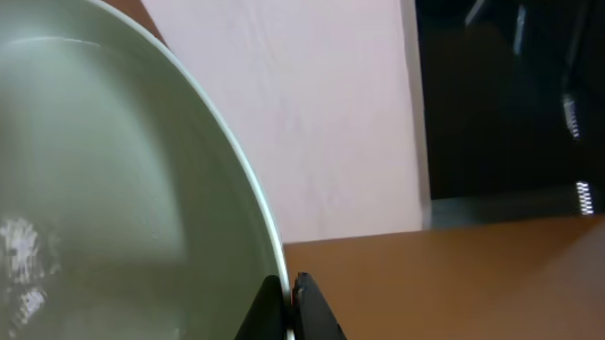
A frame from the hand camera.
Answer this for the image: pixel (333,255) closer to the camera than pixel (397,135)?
no
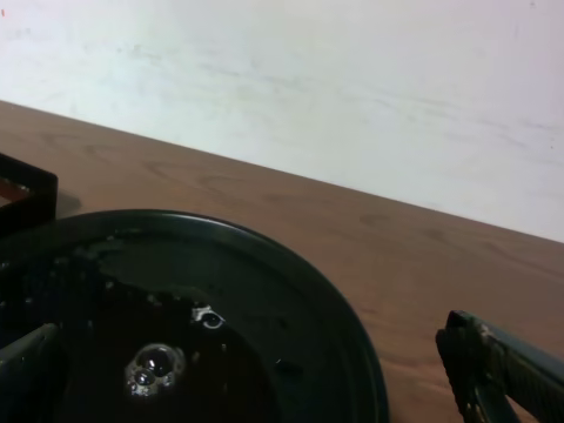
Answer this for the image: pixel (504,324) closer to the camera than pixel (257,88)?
yes
